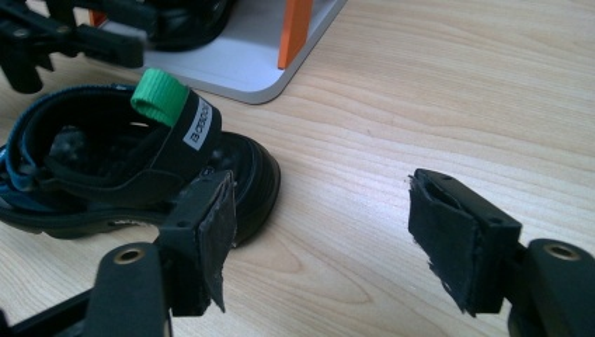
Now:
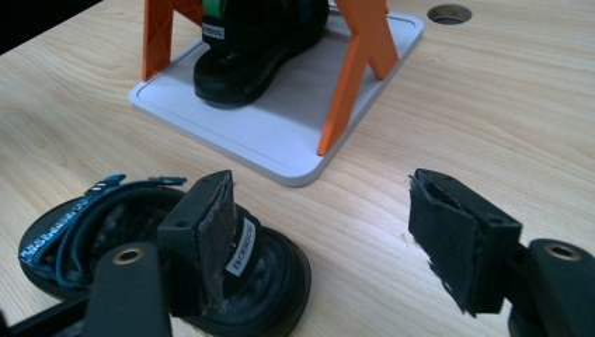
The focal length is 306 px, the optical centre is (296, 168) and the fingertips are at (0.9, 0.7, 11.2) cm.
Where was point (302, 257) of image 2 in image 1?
[270, 156]
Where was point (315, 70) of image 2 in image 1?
out of view
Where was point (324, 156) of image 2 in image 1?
[285, 70]
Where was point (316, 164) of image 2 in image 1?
[277, 78]
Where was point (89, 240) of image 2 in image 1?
[40, 140]
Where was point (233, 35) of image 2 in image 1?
out of view
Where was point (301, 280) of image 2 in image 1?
[269, 171]
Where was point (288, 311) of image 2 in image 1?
[260, 196]
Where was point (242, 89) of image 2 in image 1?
[202, 25]
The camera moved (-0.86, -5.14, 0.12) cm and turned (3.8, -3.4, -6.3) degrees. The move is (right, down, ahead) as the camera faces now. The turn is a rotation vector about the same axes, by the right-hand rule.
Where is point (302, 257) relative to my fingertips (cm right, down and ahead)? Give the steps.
In image 1: (270, 156)
Lens distortion: small
Without the rotation = (270, 156) rotated by (-3.8, 3.4, 6.3) degrees = (289, 174)
Disparity in y = 174 − 257 = -83 px
Pixels from centre = 174 − 168 = 6 px
Depth = (focal length × move down − pixels from centre × move ahead) ÷ disparity = (306 × (-5.14) − 6 × 0.12) ÷ (-83) = (-1572.84 − 0.72) ÷ (-83) = -1573.56 ÷ (-83) = 19.0 cm
Right of the camera = (x − centre x) × depth ÷ focal length = (302 − 296) × 19.0 ÷ 306 = 0.4 cm
Down from the camera = (y − centre y) × depth ÷ focal length = (257 − 168) × 19.0 ÷ 306 = 5.5 cm
Offset = (right, down, depth) − fingertips = (0.4, 5.5, 19.0) − (0.9, 0.7, 11.2) = (-0.5, 4.8, 7.8) cm
Between the fingers? no
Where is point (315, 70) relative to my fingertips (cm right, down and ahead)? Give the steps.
In image 1: out of view, so can't triangulate
Depth ≈ 31.6 cm
Right of the camera = (x − centre x) × depth ÷ focal length = (315 − 296) × 31.6 ÷ 306 = 2.0 cm
Down from the camera = (y − centre y) × depth ÷ focal length = (70 − 168) × 31.6 ÷ 306 = -10.1 cm
Offset = (right, down, depth) − fingertips = (2.0, -10.1, 31.6) − (0.9, 0.7, 11.2) = (1.1, -10.8, 20.4) cm
Between the fingers? no
